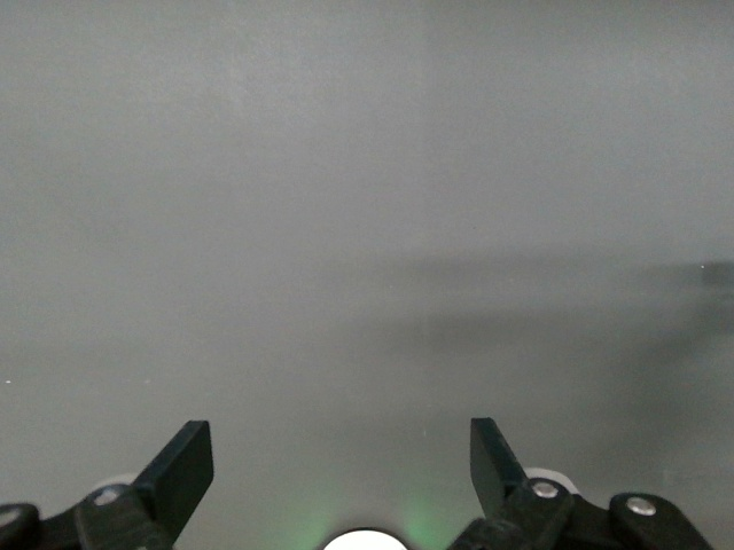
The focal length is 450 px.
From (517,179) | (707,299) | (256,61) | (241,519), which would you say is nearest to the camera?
(256,61)

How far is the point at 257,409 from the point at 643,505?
1.906 ft

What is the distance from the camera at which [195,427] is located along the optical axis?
0.464 ft

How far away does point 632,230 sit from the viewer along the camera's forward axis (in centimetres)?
55.2

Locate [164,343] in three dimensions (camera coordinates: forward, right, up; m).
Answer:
(0.589, -0.274, -0.084)

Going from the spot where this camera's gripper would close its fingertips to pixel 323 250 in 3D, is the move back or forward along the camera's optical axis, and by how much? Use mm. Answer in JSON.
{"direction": "forward", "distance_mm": 391}

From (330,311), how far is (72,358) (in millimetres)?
356

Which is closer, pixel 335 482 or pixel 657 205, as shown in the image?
pixel 657 205

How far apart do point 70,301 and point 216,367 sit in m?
0.203

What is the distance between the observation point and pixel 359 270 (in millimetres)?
563

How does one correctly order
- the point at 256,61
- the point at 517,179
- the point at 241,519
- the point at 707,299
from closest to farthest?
the point at 256,61 < the point at 517,179 < the point at 707,299 < the point at 241,519

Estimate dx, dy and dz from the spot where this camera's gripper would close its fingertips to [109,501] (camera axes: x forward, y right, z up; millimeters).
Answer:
(-61, -51, 10)

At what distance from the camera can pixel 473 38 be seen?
489 mm

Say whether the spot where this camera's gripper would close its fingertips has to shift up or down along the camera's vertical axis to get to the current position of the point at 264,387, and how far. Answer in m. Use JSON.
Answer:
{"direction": "down", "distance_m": 0.086}

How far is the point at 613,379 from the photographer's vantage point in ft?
2.004

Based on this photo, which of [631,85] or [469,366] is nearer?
[631,85]

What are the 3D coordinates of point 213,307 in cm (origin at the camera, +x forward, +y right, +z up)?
(57.5, -20.3, -3.6)

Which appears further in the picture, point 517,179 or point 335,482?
point 335,482

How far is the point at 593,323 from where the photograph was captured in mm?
587

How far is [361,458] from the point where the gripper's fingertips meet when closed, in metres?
0.517

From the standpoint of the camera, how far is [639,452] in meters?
0.644

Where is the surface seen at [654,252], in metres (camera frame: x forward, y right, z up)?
(0.561, 0.361, 0.035)

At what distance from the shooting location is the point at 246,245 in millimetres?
553

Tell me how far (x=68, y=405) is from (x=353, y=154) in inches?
20.57

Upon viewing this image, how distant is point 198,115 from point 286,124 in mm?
101

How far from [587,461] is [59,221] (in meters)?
0.787

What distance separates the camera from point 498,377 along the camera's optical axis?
608 mm
